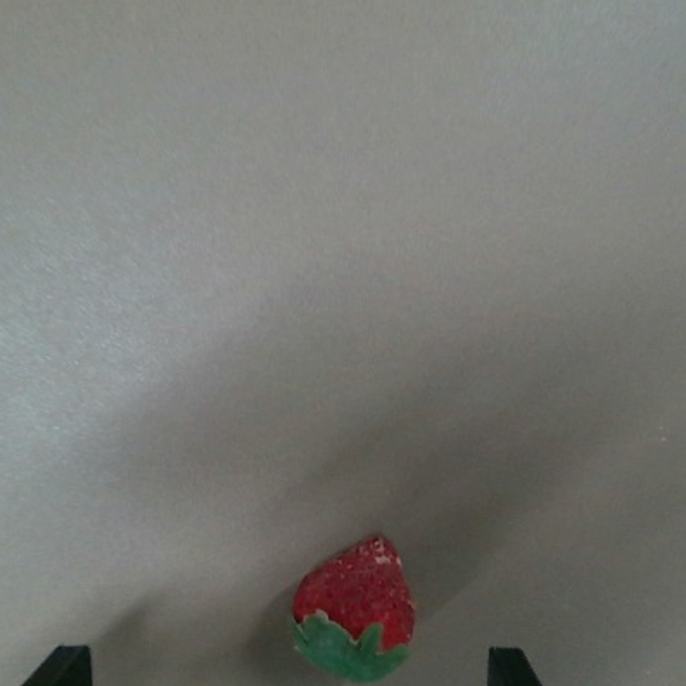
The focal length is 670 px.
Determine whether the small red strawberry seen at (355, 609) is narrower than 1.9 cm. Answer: No.
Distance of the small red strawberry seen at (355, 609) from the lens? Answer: 16.5 cm.
